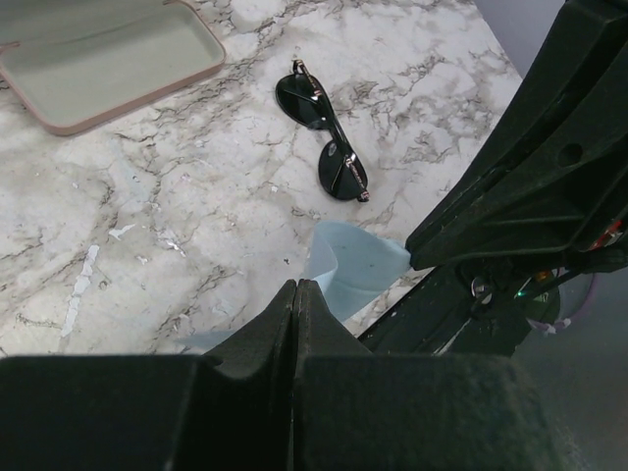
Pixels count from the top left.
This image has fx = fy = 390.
Guess how far the spot at (416, 329) is from the lens.
372 mm
Is the gap between the camera and the spot at (401, 132) smaller than 1000 mm?
Yep
What's the distance from my viewpoint to the spot at (75, 280)?
256 mm
Find which of the spot at (112, 330) and the spot at (426, 205) lies farther from the camera.
The spot at (426, 205)
Estimate how far the spot at (115, 209) lies from the spot at (112, 330) in the physical scene.
86 mm
What's the distance from my viewpoint to the spot at (115, 209)?
279 mm
